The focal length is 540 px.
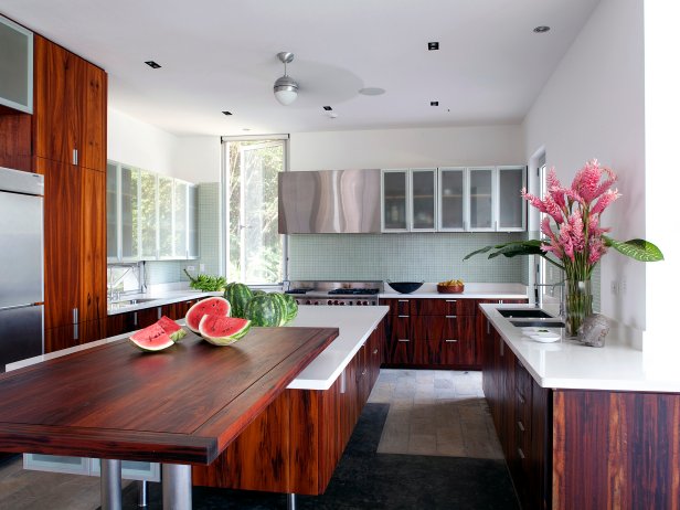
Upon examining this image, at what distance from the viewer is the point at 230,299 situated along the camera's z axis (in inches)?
110

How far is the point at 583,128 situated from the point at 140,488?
341 centimetres

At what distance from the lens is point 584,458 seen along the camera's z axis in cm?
188

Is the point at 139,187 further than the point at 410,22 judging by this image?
Yes

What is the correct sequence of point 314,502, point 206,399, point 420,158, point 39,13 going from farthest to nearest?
1. point 420,158
2. point 39,13
3. point 314,502
4. point 206,399

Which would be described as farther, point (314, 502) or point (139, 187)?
point (139, 187)

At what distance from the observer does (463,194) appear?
6.05 m

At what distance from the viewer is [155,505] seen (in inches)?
106

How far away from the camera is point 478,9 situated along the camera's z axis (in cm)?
330

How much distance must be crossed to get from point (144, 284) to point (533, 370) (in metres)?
4.90

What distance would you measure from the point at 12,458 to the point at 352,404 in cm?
232

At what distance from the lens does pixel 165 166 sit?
6668mm

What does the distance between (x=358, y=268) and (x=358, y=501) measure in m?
4.04

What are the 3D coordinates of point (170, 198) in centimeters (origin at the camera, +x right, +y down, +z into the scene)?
(-191, -64, 603)

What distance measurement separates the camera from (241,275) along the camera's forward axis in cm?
693

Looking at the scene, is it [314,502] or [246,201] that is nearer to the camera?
[314,502]

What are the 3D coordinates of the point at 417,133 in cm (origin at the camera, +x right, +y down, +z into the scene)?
(95, -149, 654)

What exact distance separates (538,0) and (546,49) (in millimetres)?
835

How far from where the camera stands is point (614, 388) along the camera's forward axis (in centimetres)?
184

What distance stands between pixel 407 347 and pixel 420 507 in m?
3.26

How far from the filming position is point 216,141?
6.85 metres

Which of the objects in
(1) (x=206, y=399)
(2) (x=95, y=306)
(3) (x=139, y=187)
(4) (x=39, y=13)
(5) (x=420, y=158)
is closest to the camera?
(1) (x=206, y=399)

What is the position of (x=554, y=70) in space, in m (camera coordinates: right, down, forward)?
(1.76, -1.52, 4.39)
